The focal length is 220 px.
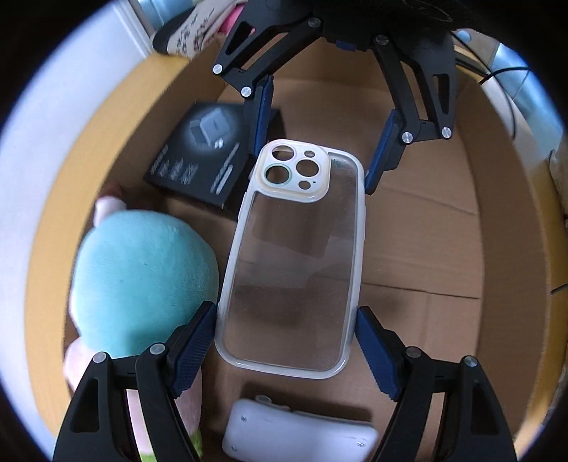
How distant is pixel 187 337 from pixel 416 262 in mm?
158

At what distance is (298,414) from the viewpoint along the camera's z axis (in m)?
0.096

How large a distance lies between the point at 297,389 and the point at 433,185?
203mm

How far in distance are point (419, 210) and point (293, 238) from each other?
108 mm

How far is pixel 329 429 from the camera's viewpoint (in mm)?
87

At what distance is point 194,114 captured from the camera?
0.164 metres

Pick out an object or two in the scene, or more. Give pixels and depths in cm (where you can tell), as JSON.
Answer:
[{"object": "plush toy", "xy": [141, 280]}, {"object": "open cardboard box", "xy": [419, 227], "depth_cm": 15.2}, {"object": "yellow worktop", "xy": [71, 185]}, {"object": "black charger package", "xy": [202, 156], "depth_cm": 14.9}]

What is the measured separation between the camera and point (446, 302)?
132 mm

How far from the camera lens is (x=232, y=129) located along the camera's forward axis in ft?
0.504

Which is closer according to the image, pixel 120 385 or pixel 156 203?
pixel 120 385

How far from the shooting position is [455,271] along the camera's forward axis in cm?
13.7

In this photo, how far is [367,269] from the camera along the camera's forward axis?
0.149 metres

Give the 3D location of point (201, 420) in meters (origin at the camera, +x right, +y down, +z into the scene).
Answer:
(-0.068, 0.144, 0.128)

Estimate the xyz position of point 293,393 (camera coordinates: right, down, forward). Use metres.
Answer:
(0.007, 0.105, 0.130)

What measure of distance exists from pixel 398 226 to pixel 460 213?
0.237ft

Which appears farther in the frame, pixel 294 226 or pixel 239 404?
pixel 294 226

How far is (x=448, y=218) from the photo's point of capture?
0.492 feet

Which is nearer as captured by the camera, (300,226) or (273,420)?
(273,420)
